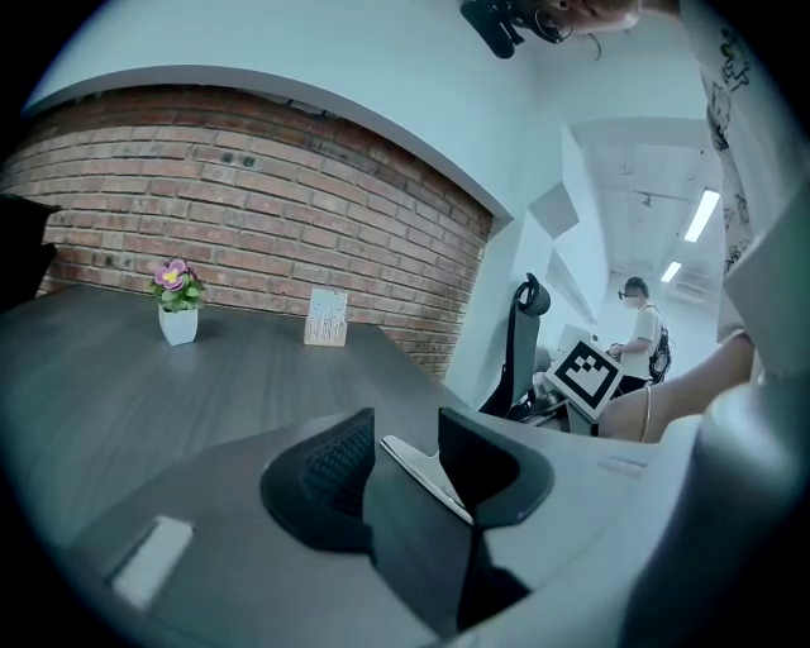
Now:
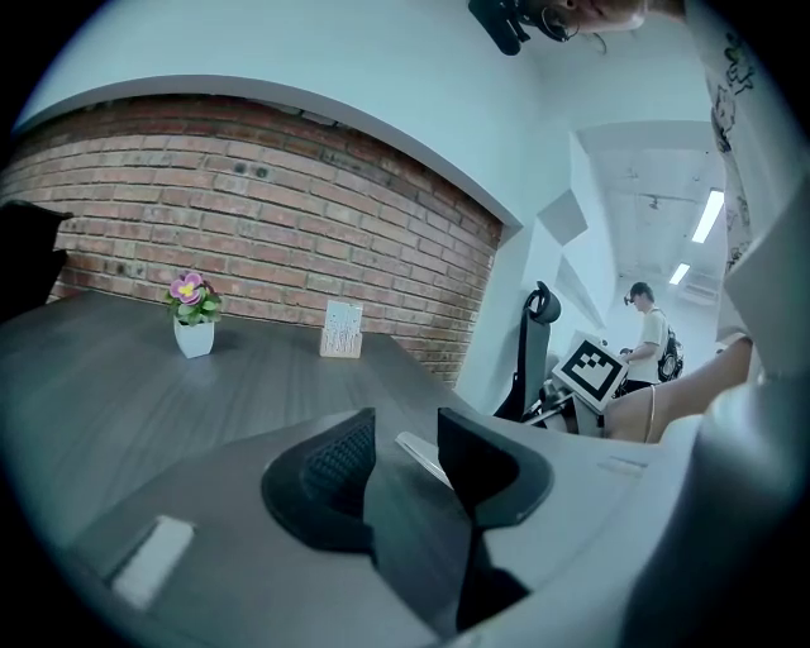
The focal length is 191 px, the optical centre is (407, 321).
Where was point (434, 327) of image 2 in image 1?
[423, 318]
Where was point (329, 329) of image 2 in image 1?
[313, 317]
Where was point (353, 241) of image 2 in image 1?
[340, 229]
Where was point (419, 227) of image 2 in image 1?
[408, 216]
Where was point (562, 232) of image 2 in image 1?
[553, 225]
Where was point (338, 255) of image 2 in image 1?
[325, 243]
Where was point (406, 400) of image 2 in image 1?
[390, 388]
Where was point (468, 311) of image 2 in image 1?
[458, 303]
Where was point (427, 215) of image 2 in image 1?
[416, 205]
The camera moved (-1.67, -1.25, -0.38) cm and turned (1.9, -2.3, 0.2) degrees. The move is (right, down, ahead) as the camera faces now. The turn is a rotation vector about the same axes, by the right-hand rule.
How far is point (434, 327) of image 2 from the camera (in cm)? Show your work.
In image 1: (423, 318)
Lens distortion: small
With the camera's turn undone = (423, 318) rotated by (-1.9, 2.3, -0.2) degrees = (431, 324)
Shift in x = 431 - 434 = -3 px, too small to triangulate
Estimated depth ~ 86.0 cm
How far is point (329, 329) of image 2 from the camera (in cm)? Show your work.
In image 1: (313, 317)
Lens distortion: small
With the camera's turn undone = (313, 317) rotated by (-1.9, 2.3, -0.2) degrees = (322, 324)
Shift in x = 322 - 329 = -7 px, too small to triangulate
Estimated depth ~ 44.6 cm
